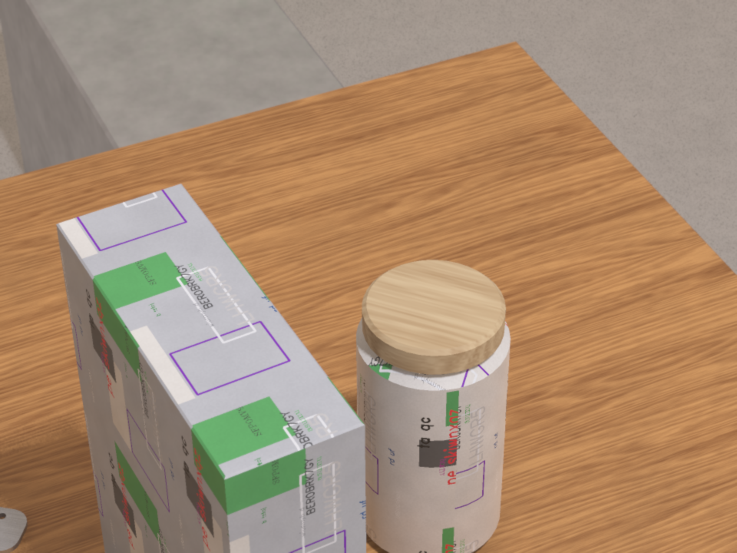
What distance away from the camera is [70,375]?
98.8cm

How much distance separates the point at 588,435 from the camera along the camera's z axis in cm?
95.2

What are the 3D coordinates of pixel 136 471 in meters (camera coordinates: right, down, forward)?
(-0.094, 0.079, 0.748)

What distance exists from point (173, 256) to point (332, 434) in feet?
0.378

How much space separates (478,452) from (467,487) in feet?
0.069

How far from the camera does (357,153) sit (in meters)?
1.136

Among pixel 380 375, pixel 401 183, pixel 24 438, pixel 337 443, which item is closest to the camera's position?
pixel 337 443

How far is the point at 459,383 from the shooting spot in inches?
31.80

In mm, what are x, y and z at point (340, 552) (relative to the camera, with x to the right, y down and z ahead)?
(-10, 102, 685)

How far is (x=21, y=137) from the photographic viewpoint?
8.388 feet

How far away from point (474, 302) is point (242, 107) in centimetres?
128.5

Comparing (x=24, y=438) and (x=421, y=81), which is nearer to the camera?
(x=24, y=438)

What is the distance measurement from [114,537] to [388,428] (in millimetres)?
132

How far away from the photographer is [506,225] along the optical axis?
108.2 centimetres

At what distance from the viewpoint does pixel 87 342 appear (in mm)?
752

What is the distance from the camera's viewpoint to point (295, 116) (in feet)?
3.825

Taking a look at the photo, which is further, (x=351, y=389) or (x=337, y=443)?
(x=351, y=389)
